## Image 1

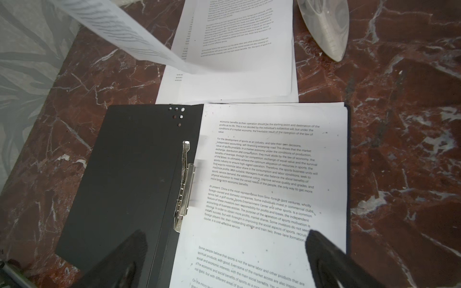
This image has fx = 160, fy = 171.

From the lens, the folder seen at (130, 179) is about 0.311 metres away.
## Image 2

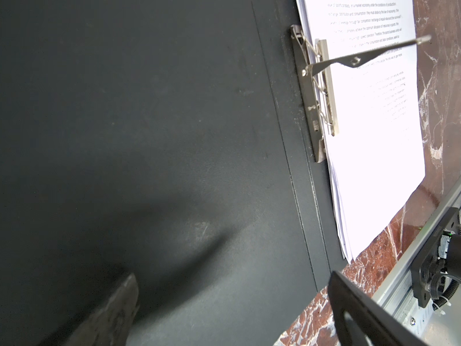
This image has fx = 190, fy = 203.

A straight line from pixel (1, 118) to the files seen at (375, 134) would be 0.278 metres long.
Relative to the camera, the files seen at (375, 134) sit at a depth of 0.208 metres.
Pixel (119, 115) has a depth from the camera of 0.091 metres.
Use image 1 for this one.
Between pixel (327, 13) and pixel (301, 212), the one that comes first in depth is pixel (301, 212).
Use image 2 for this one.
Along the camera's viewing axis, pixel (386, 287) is 0.240 metres out.
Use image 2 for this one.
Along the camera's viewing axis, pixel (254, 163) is 0.131 metres out.
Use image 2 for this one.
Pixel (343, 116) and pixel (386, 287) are 0.211 metres apart.
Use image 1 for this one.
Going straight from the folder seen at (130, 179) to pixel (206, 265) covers 0.201 metres.
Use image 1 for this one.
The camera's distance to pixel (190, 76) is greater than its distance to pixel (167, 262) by 0.090 metres.
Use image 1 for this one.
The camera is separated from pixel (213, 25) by 0.353 metres.
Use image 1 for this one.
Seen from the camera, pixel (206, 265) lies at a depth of 0.223 metres.
